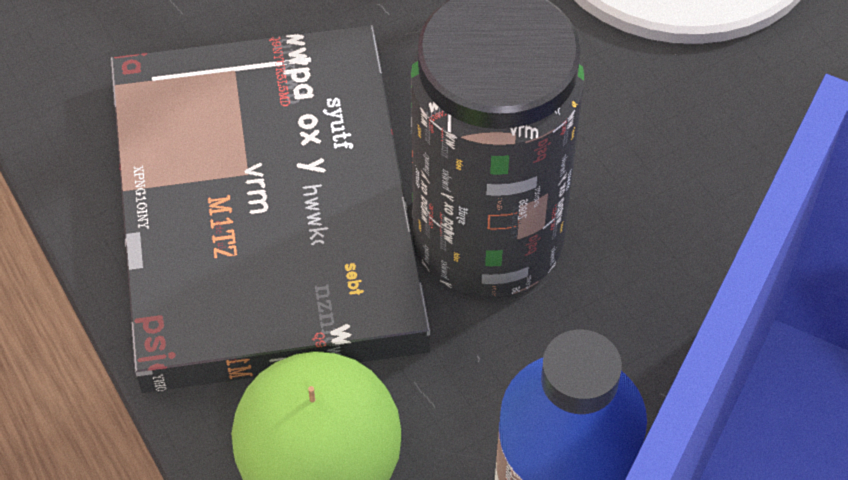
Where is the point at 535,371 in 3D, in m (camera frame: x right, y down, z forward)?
(0.044, 0.052, 0.674)

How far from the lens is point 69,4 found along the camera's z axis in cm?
93.3

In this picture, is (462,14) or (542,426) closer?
(542,426)

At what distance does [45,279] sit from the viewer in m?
1.887

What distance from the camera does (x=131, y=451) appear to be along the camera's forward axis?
1.772 meters

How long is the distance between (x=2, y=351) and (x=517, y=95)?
4.091 ft

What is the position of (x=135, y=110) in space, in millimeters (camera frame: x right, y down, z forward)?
(-148, -66, 866)

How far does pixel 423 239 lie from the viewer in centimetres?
81.5

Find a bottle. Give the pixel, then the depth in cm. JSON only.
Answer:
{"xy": [571, 415], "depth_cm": 65.2}

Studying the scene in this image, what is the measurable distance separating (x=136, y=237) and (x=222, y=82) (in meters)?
0.102

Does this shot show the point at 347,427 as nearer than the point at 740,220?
Yes

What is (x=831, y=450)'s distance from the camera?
78.2cm

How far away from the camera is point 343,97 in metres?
0.870

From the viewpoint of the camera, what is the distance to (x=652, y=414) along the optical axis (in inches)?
31.33

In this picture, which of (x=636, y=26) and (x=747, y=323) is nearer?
(x=747, y=323)

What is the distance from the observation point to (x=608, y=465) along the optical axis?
665 mm

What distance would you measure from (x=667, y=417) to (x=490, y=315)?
22.8cm

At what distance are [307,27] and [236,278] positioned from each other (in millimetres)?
178
